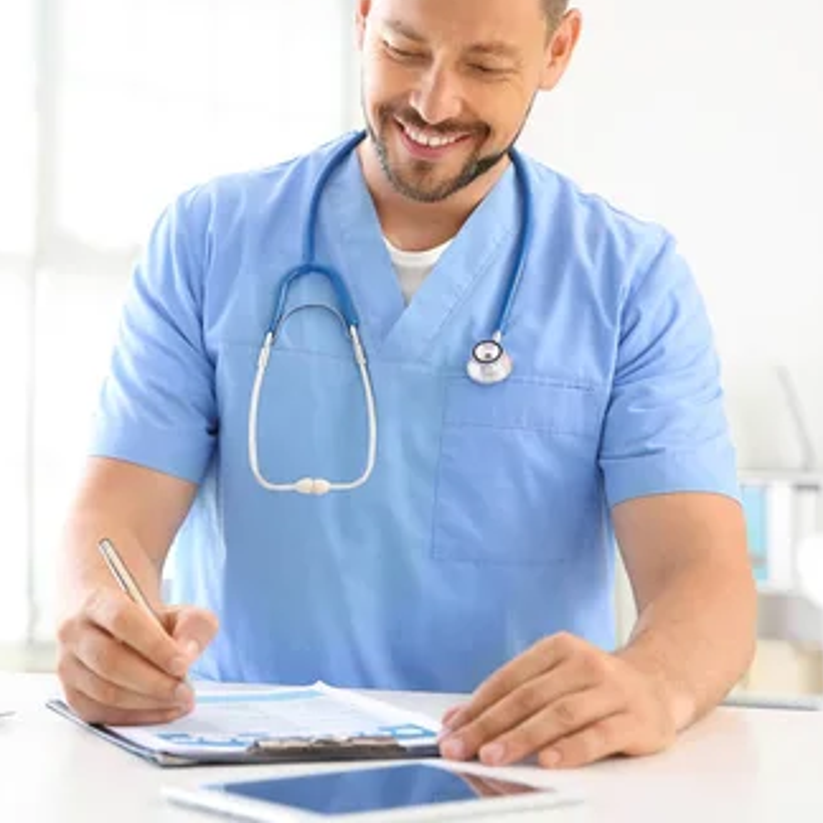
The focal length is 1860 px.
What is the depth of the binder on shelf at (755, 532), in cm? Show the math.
Opposite edges: (755, 483), (759, 582)
True size: about 28.5 cm
Size in the image = sqrt((759 - 755)^2 + (582 - 483)^2) = 99 px
Depth = focal length * true size / size in the image = 1860 * 28.5 / 99 = 535.5 cm
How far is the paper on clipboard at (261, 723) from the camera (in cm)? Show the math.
Opposite edges: (89, 727), (436, 720)
True size: about 24.6 cm
Size in the image = sqrt((436 - 89)^2 + (727 - 720)^2) = 347 px
Depth = focal length * true size / size in the image = 1860 * 24.6 / 347 = 131.9 cm
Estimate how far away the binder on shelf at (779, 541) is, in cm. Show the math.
Opposite edges: (781, 479), (781, 589)
True size: about 31.2 cm
Size in the image = 589 - 479 = 110 px
Depth = focal length * true size / size in the image = 1860 * 31.2 / 110 = 527.6 cm
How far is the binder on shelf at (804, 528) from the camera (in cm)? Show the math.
Opposite edges: (796, 485), (795, 579)
True size: about 26.7 cm
Size in the image = sqrt((796 - 795)^2 + (579 - 485)^2) = 94 px
Depth = focal length * true size / size in the image = 1860 * 26.7 / 94 = 528.3 cm
